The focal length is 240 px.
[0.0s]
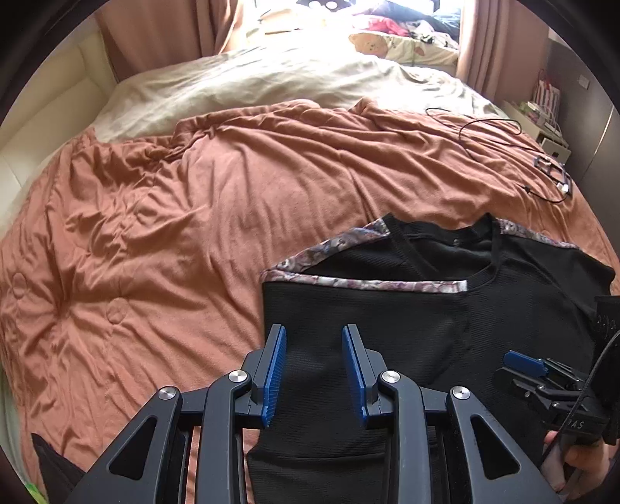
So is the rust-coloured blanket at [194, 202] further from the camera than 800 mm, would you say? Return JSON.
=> {"result": false}
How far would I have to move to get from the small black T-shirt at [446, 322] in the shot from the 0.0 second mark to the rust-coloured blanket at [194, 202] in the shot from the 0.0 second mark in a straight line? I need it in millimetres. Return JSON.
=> {"result_mm": 376}
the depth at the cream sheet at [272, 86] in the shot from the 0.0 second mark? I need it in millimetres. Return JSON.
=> {"result_mm": 451}
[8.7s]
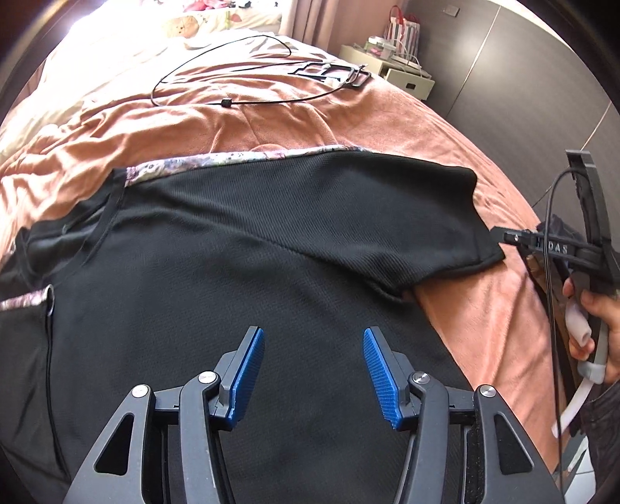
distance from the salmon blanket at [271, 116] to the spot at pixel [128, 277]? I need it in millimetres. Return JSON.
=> {"result_mm": 247}
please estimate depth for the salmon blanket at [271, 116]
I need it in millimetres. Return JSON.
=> {"result_mm": 256}
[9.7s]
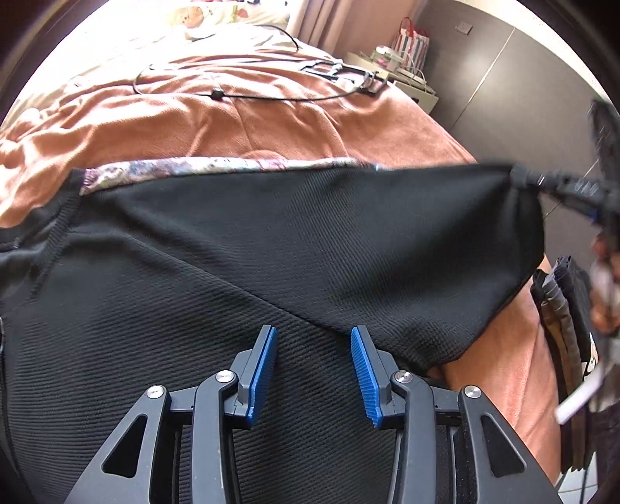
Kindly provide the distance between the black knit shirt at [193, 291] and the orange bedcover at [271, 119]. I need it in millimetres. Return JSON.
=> {"result_mm": 186}
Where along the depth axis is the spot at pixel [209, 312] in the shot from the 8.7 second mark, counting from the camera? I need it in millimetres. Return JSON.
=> {"result_mm": 151}
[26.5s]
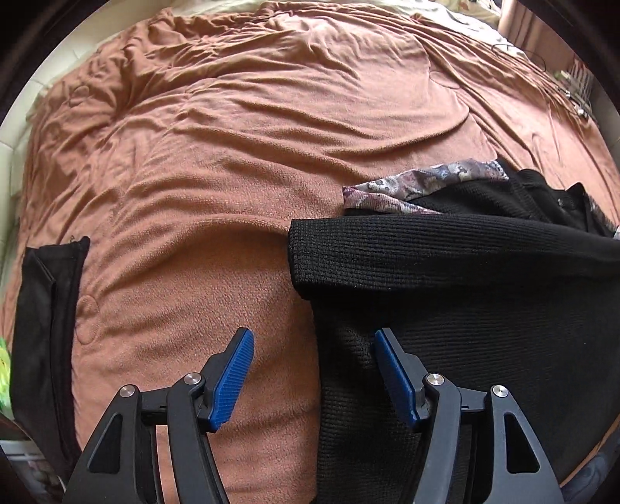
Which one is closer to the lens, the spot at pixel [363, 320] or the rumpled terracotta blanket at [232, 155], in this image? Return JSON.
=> {"result": "spot at pixel [363, 320]"}
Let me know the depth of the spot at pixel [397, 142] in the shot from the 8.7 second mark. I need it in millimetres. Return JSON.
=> {"result_mm": 284}
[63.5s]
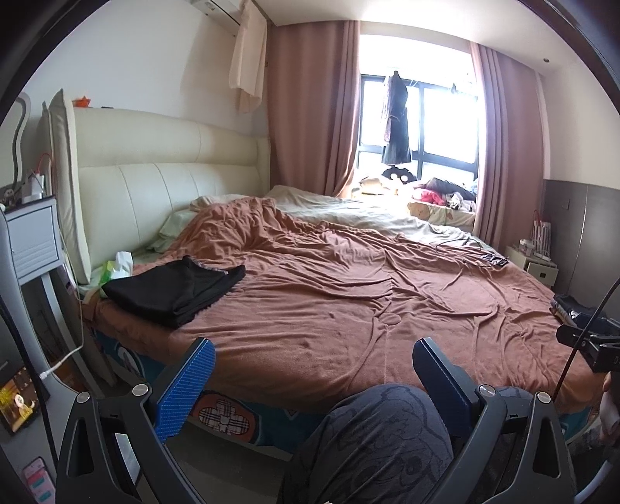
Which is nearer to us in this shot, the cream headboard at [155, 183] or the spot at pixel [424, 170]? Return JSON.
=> {"result": "cream headboard at [155, 183]"}
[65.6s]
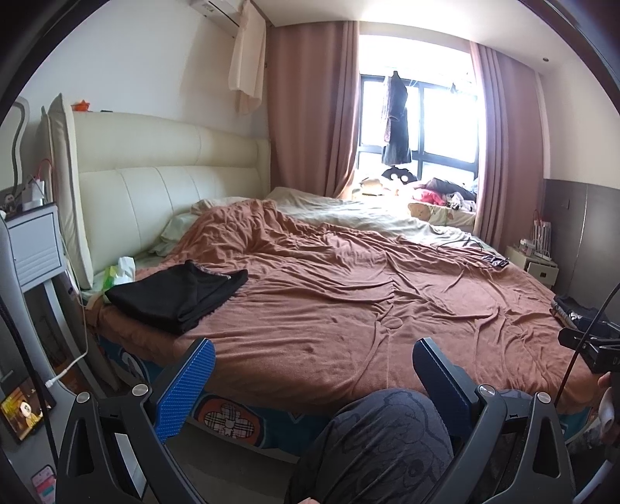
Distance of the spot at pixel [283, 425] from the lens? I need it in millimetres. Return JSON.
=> {"result_mm": 398}
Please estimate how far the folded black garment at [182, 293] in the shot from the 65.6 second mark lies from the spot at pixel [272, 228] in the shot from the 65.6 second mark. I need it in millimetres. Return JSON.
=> {"result_mm": 692}
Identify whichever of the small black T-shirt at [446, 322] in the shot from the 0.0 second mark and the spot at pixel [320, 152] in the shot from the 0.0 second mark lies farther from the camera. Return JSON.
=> {"result": "spot at pixel [320, 152] in the shot from the 0.0 second mark"}
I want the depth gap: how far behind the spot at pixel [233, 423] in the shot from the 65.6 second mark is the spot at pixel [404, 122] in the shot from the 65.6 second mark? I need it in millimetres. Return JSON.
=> {"result_mm": 1381}
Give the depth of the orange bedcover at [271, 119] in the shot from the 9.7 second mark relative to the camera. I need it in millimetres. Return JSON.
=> {"result_mm": 205}
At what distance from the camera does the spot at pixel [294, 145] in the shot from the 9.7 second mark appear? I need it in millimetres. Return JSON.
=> {"result_mm": 210}
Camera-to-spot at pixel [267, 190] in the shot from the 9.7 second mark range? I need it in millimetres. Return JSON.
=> {"result_mm": 176}
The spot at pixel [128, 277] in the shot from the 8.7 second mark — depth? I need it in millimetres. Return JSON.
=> {"result_mm": 148}
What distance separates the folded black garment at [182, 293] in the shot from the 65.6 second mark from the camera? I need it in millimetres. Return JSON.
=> {"result_mm": 520}
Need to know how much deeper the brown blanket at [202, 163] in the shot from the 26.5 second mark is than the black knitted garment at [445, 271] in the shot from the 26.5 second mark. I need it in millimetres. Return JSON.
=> {"result_mm": 75}
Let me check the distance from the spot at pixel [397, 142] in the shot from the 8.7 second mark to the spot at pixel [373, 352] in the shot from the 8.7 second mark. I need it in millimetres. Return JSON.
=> {"result_mm": 300}
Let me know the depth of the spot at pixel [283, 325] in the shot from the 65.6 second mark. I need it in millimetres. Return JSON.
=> {"result_mm": 491}
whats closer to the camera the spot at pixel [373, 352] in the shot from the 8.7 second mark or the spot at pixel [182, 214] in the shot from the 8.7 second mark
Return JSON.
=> {"result": "spot at pixel [373, 352] in the shot from the 8.7 second mark"}
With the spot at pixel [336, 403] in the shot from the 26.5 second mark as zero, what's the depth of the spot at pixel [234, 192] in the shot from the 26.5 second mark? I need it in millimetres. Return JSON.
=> {"result_mm": 61}
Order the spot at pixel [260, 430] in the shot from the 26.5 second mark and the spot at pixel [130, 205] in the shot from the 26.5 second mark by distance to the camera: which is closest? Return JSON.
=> {"result": "spot at pixel [260, 430] in the shot from the 26.5 second mark"}
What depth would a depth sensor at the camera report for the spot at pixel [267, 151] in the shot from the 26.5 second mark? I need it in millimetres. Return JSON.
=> {"result_mm": 179}
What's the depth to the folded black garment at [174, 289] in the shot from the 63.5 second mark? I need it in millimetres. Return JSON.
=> {"result_mm": 503}
